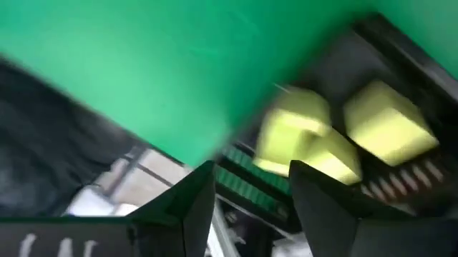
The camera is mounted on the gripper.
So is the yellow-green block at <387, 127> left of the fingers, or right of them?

The yellow-green block at <387, 127> lies to the gripper's right.

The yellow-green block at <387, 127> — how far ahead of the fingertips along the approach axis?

The approach-axis offset between the TCP and the yellow-green block at <387, 127> is 1.3 inches.

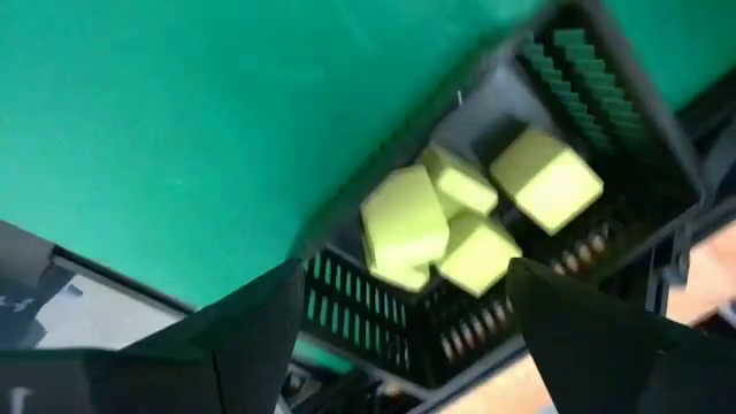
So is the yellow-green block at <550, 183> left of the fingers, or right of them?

The yellow-green block at <550, 183> lies to the gripper's right.

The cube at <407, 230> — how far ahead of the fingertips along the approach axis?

The approach-axis offset between the TCP and the cube at <407, 230> is 2.0 inches.

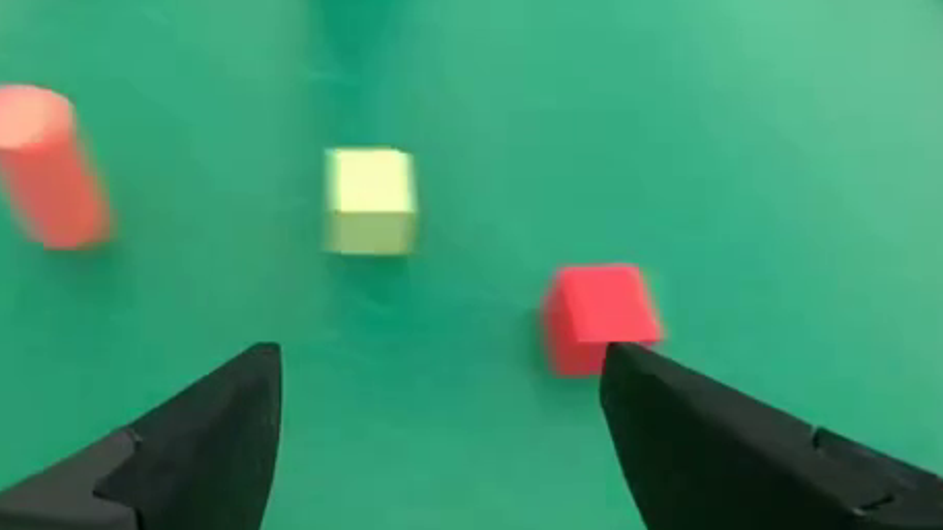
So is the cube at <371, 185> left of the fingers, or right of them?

The cube at <371, 185> lies to the gripper's left.

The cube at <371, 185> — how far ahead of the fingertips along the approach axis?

The approach-axis offset between the TCP and the cube at <371, 185> is 5.8 inches.

